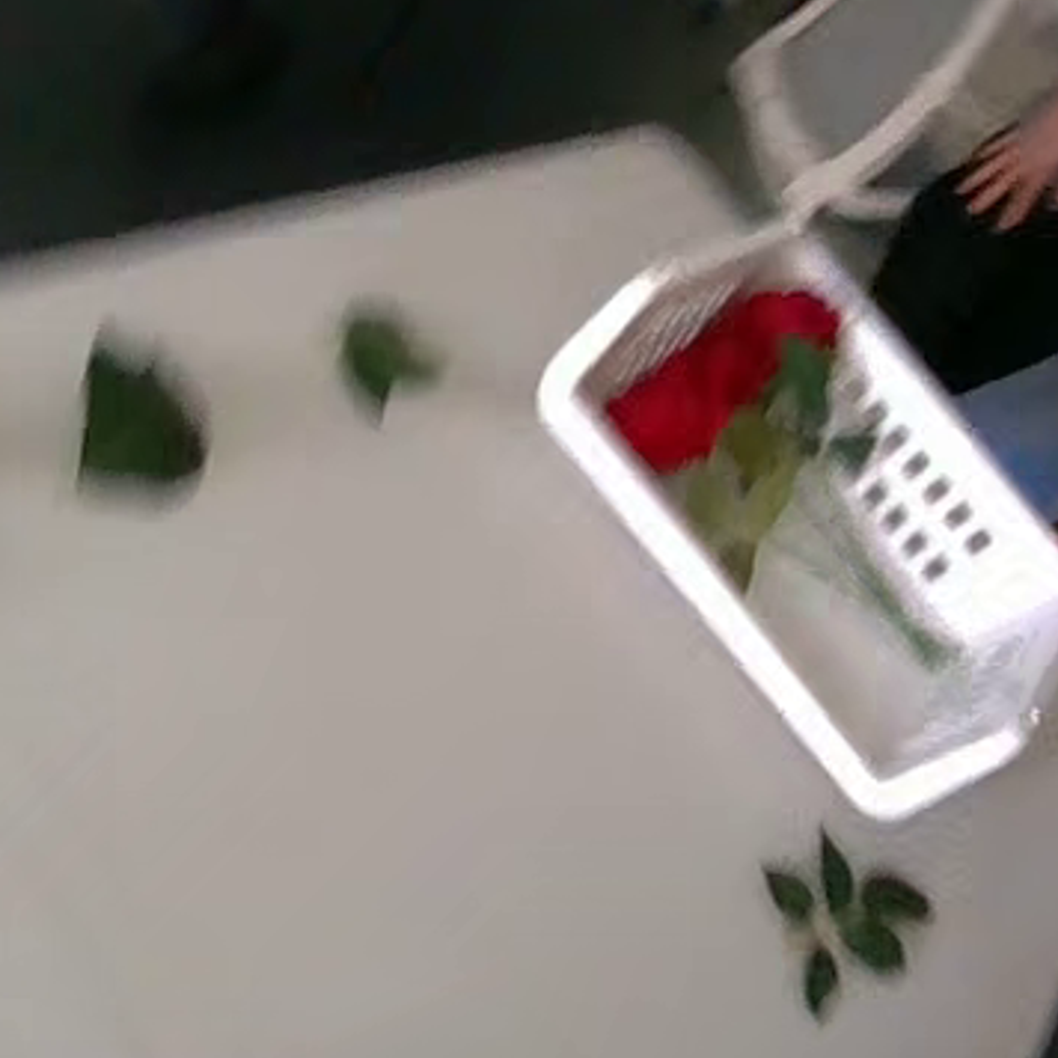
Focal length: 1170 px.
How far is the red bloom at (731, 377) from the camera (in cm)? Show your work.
Actual span ≈ 6.1 cm
Edges: (698, 337), (750, 401)
Span in pixels = √((750 - 698)² + (401 - 337)²) = 82 px
Depth = focal length · actual span / span in pixels = 1170 · 6.1 / 82 = 87.0 cm
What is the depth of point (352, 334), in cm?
72.5
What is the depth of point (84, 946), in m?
0.48
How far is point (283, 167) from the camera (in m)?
1.96
